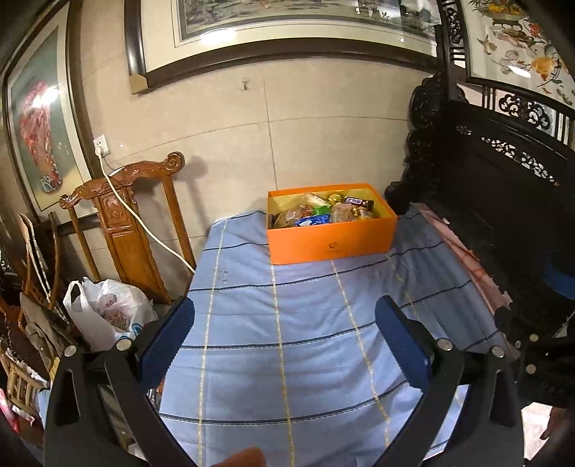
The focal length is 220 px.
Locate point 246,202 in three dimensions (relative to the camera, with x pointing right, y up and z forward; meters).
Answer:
(-0.139, 0.129, 0.788)

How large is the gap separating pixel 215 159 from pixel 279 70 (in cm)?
35.9

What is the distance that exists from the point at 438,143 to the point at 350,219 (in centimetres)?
43.9

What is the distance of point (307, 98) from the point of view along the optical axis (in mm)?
581

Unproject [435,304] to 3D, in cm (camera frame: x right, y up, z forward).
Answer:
(36.1, -15.9, 42.3)

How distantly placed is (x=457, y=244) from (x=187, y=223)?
3.221 ft

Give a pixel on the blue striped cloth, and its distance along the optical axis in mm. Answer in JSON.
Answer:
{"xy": [306, 341], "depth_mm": 408}

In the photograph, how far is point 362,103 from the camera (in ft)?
1.926

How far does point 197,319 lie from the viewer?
469 mm

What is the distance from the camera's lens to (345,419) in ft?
0.883

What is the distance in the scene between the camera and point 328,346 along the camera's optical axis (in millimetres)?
395

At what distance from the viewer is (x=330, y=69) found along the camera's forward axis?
20.60 inches

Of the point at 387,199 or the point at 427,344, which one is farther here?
the point at 387,199

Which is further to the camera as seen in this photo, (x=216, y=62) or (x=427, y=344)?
(x=216, y=62)

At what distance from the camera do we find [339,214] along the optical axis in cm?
60.7

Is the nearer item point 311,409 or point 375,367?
point 311,409

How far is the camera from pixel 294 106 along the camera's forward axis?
0.595 m

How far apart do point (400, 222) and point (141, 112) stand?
97.9 cm
